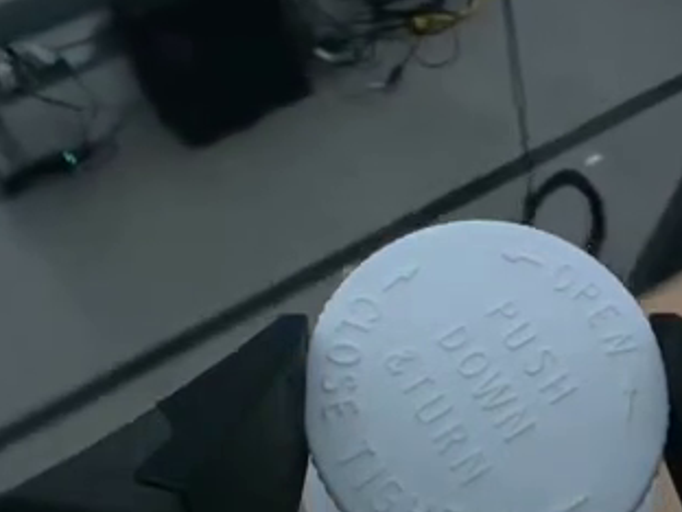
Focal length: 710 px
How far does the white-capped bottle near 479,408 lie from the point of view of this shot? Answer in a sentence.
In this image, the depth of the white-capped bottle near 479,408 is roughly 0.09 m.
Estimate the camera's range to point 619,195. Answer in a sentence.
The z-distance from the camera to point 619,195 is 1.68 m.
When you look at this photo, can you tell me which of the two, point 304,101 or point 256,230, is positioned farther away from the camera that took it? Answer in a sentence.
As for point 304,101 and point 256,230, the farther away is point 304,101.
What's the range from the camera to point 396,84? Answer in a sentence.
The distance between the lens and point 396,84 is 2.32 m.
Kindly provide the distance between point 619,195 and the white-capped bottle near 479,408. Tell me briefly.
Straight-line distance, point 619,195 to the white-capped bottle near 479,408: 1.73 m.
